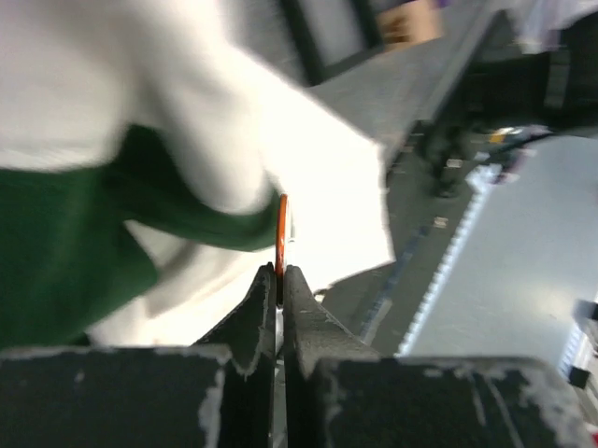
For point <463, 259> and point <336, 271>, which is farther from the camera?
Answer: point <463, 259>
From where the camera stands, is point <229, 329> or point <242, 45> closer?
Answer: point <229, 329>
Between point <491, 233> and point <405, 291>, what's the distance, in m? Number only.
Answer: 0.154
